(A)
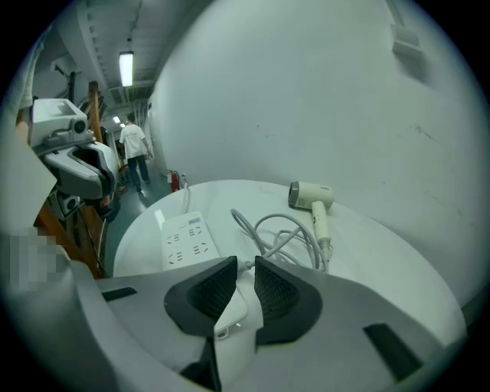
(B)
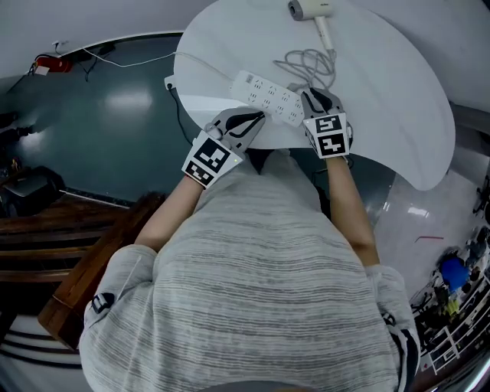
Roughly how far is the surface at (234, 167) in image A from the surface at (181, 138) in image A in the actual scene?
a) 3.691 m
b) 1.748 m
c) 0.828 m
c
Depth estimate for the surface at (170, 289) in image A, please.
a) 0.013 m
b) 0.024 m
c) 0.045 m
c
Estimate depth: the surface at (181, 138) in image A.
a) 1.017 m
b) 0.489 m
a
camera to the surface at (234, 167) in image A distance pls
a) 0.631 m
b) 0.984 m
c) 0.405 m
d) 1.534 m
a
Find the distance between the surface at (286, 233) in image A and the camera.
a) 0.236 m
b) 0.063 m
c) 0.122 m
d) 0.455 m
a
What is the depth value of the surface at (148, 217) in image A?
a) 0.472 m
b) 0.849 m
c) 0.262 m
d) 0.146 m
c
